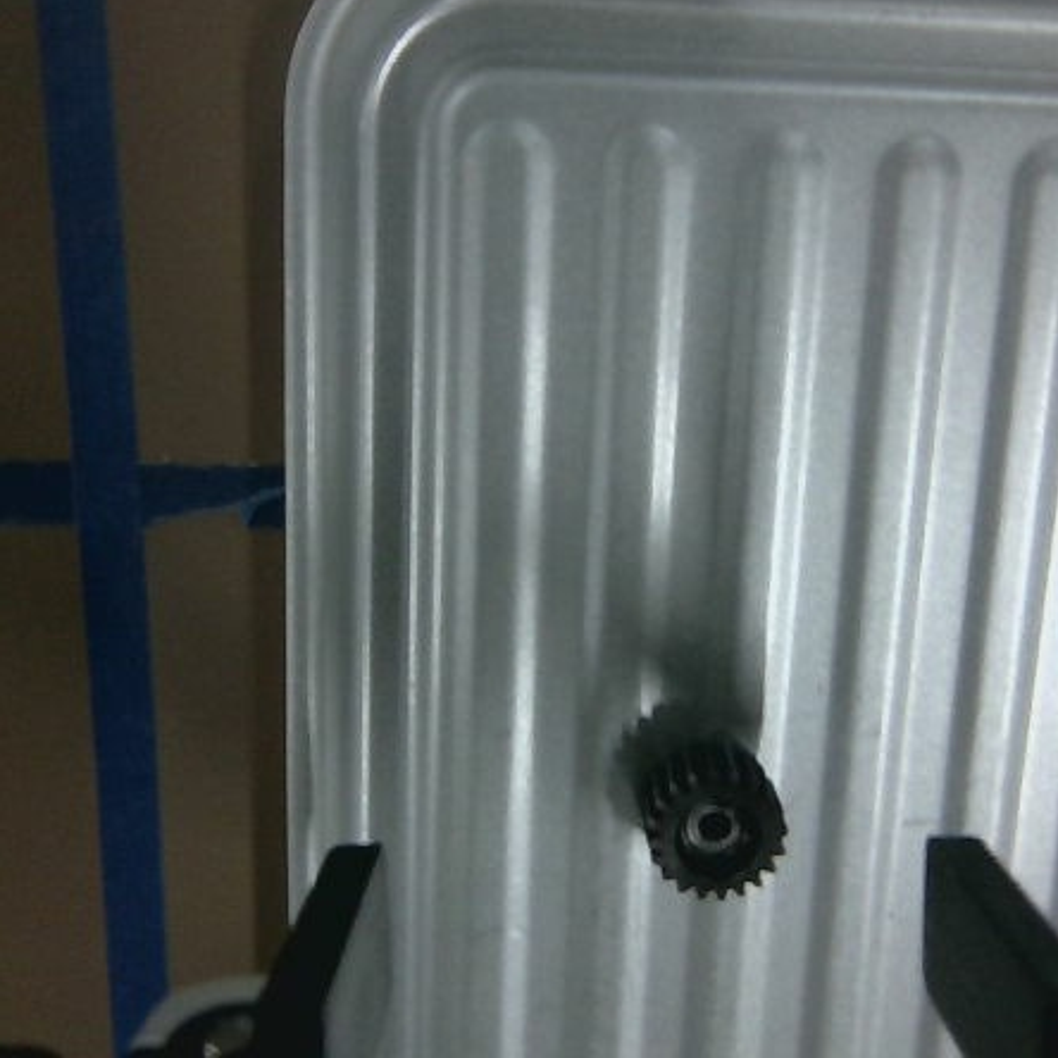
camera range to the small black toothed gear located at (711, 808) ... 16.8 cm
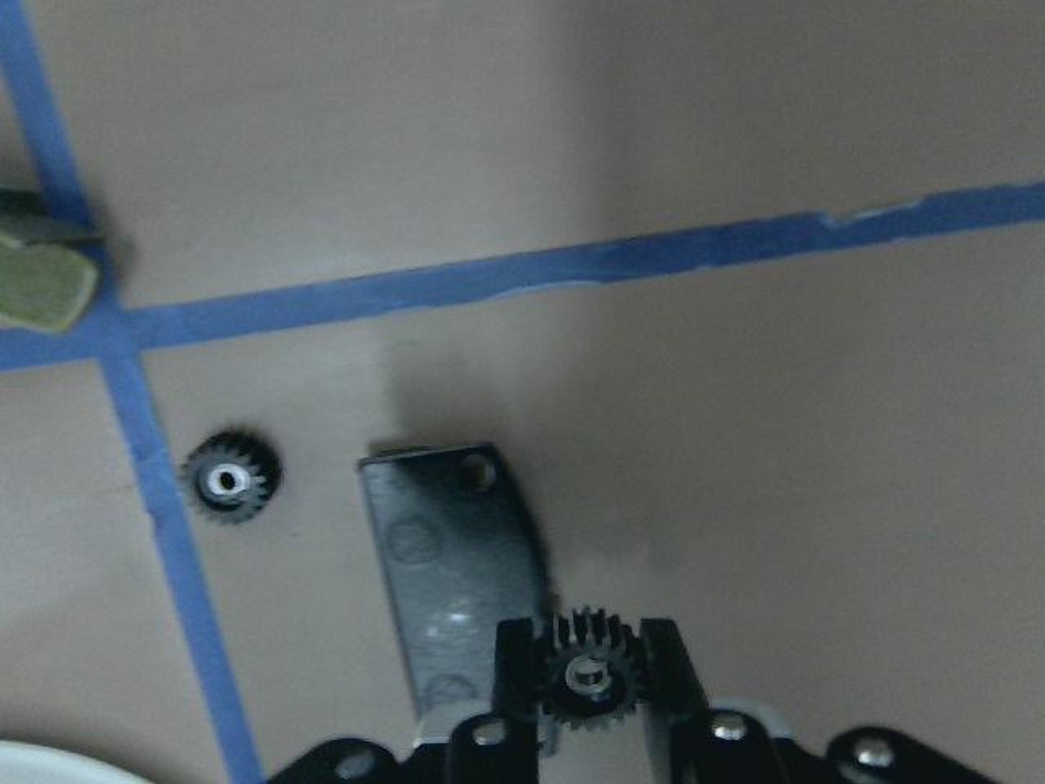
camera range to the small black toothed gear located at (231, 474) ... 18.9 cm
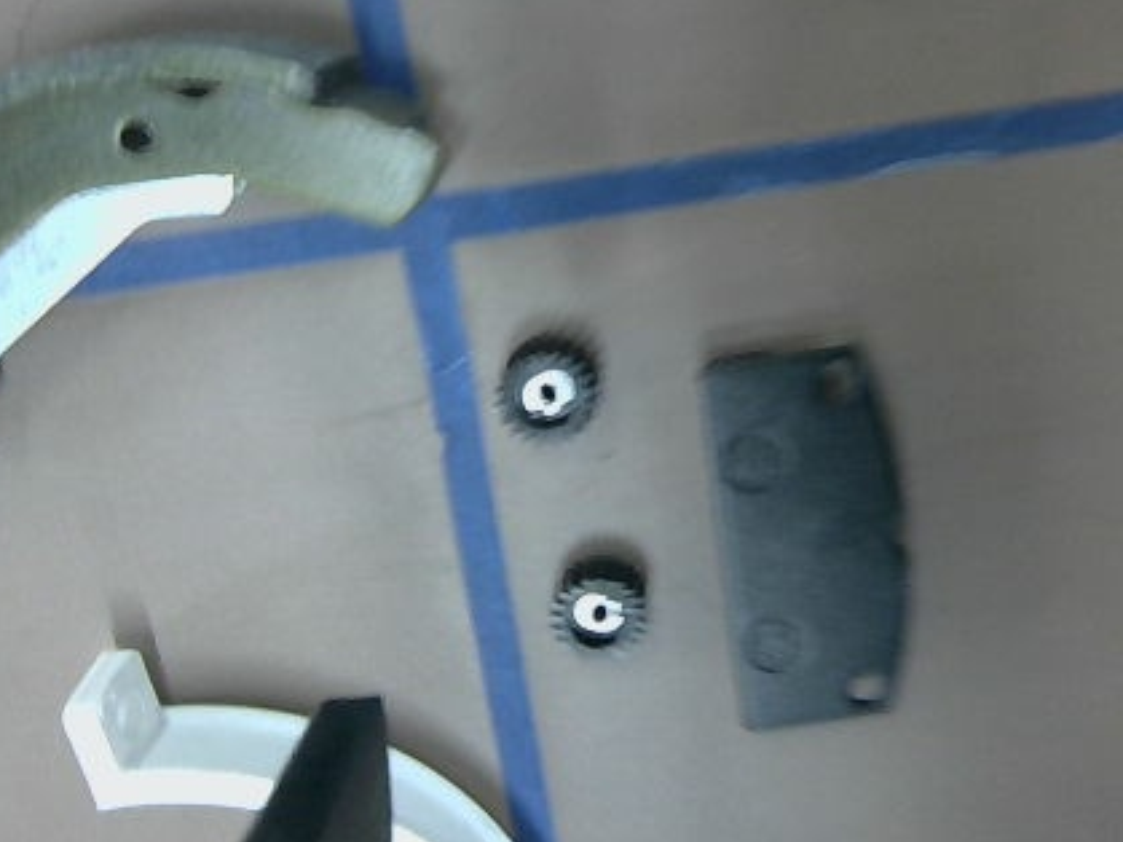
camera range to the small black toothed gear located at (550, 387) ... 29.9 cm
